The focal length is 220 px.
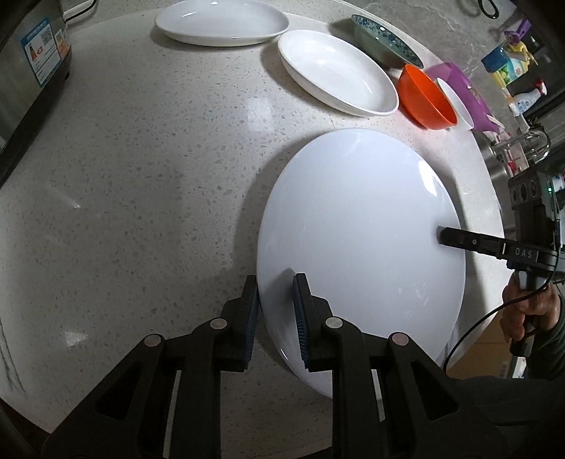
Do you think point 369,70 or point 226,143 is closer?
point 226,143

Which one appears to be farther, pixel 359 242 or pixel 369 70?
pixel 369 70

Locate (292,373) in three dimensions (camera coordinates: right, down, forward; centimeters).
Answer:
(1.3, 10.6, 13.2)

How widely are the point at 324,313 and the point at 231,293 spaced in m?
0.074

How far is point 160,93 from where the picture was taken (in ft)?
0.511

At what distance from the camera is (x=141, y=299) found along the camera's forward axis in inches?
4.73

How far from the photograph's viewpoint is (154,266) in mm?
128

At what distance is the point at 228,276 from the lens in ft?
0.460

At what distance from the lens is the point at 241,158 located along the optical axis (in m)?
0.162

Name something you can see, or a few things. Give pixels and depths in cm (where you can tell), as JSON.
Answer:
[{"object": "large white plate", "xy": [353, 229], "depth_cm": 15.1}, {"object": "speckled counter", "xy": [159, 159], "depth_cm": 14.4}, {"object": "blue-patterned bowl", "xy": [384, 39]}, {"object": "small white bowl", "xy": [455, 102]}, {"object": "orange bowl", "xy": [427, 99], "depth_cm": 19.3}]

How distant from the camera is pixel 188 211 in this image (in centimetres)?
14.2

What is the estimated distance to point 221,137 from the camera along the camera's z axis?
0.531ft

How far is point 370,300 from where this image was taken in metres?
0.145

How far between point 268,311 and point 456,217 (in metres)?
0.227

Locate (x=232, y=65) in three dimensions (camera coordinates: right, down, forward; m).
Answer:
(-0.045, -0.176, 0.185)

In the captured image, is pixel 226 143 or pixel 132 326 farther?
pixel 226 143

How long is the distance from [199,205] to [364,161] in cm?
13.3

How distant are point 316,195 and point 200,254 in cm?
8.7
